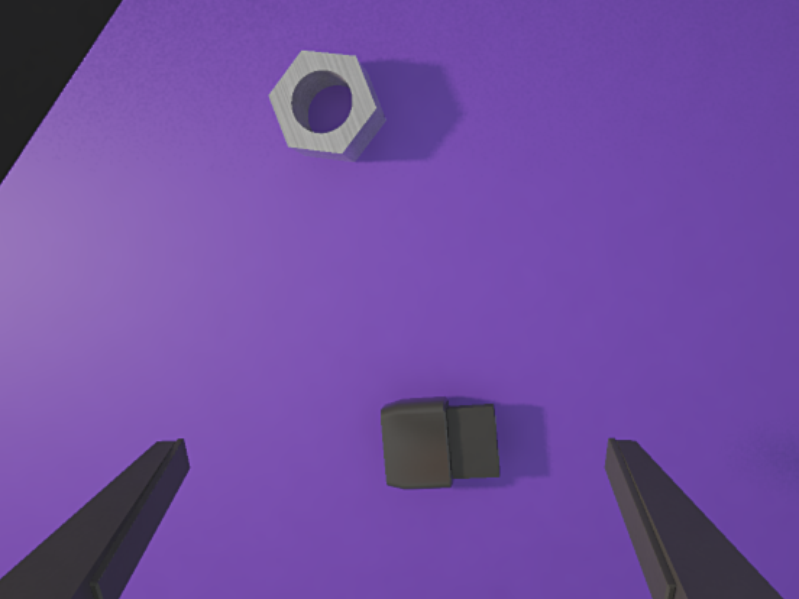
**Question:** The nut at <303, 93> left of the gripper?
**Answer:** yep

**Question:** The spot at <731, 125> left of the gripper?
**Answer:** nope

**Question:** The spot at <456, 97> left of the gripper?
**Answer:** nope

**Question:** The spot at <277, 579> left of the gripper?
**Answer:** yep

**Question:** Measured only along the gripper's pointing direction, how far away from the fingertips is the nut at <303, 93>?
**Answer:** 10.9 centimeters

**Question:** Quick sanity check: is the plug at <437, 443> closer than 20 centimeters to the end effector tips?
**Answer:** yep

